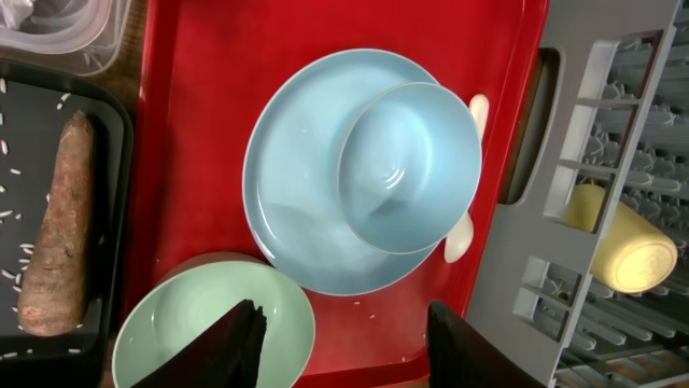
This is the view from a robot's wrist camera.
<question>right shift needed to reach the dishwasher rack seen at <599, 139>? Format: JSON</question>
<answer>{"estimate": true}</answer>
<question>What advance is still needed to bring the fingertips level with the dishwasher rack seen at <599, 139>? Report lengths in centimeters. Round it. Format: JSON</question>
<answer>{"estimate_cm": 21}</answer>
